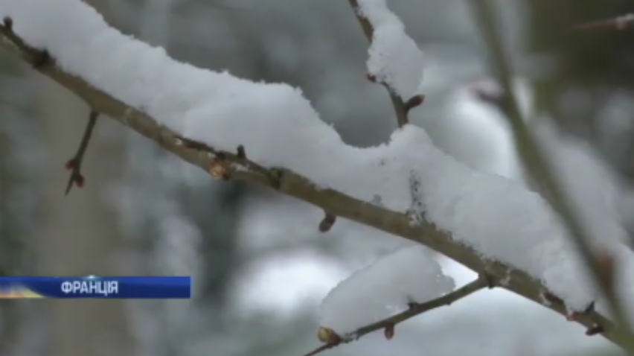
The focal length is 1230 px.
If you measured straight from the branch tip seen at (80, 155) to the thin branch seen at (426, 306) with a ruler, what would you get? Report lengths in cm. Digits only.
15.2
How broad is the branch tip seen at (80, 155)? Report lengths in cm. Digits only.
0.3
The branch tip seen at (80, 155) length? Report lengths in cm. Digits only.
3.5
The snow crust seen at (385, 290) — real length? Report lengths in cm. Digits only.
4.8
